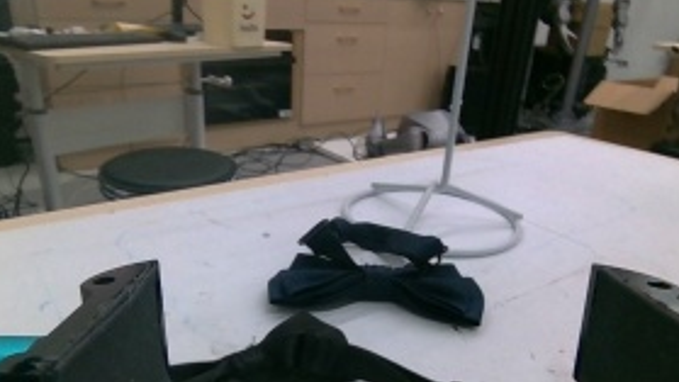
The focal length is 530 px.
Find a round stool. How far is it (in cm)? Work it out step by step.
Location: (152, 171)
Endpoints: (98, 178), (233, 160)
Apparent size = √((233 − 98)² + (178 − 160)²) = 136 px
Real size ≈ 30.6 cm
Depth = focal length × real size ÷ apparent size = 530 × 30.6 ÷ 136 = 119.2 cm
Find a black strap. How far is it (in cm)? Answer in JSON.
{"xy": [305, 356], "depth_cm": 22.6}
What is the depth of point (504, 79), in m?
2.635
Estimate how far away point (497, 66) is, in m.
2.631
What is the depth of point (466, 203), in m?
0.451
